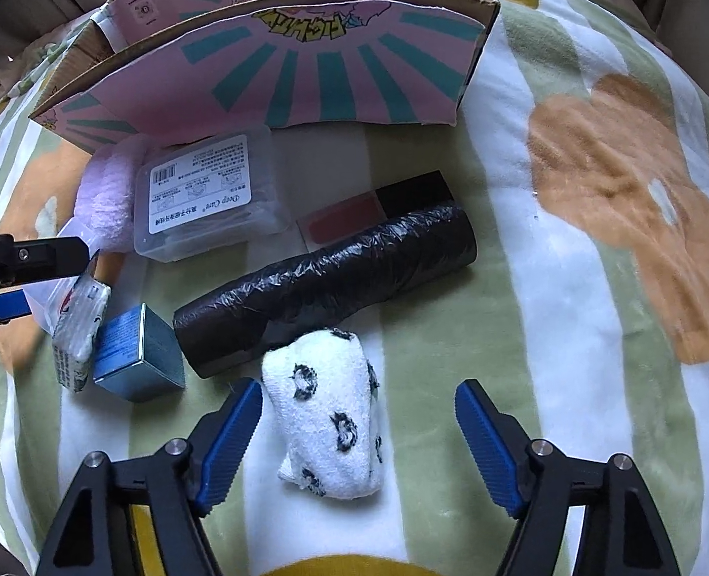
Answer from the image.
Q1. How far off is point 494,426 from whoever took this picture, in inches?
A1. 3.1

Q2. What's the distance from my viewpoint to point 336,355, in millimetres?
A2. 115

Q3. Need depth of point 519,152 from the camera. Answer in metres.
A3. 0.184

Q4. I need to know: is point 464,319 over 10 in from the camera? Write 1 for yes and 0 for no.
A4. 0

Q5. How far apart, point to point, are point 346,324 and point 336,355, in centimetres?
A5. 3.7

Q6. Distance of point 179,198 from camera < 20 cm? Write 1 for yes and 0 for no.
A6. 1

